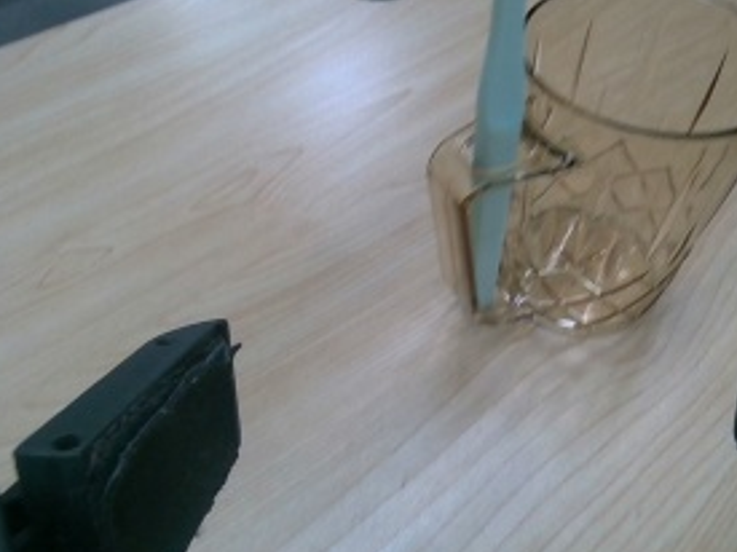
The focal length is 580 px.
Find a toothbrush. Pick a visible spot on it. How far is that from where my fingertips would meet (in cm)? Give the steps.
Where the fingertips would meet: at (475, 349), depth ≈ 11.4 cm
Toothbrush: at (502, 71), depth ≈ 13.8 cm
Forward = object depth - fingertip depth = 13.8 - 11.4 = 2.4 cm
Right of the fingertips ≈ 0.9 cm
Down from the fingertips ≈ -6.5 cm
Distance = √(forward² + right² + down²) = √(2.4² + 0.9² + (-6.5)²) = 7.0 cm
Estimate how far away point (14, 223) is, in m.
0.260
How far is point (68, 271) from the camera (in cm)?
24.5
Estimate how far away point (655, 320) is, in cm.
23.4
